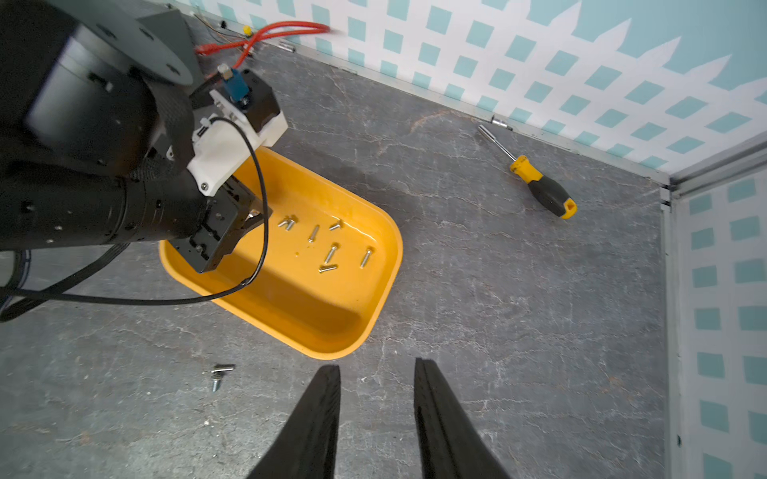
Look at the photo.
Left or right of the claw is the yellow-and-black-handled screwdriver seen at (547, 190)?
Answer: right
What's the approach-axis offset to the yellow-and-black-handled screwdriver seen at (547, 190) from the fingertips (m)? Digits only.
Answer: 0.317
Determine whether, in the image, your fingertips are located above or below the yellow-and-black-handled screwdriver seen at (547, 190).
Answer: below
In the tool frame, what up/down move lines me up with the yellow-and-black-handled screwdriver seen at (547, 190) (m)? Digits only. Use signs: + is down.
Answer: 0.037
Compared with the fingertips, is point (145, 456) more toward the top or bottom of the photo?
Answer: bottom
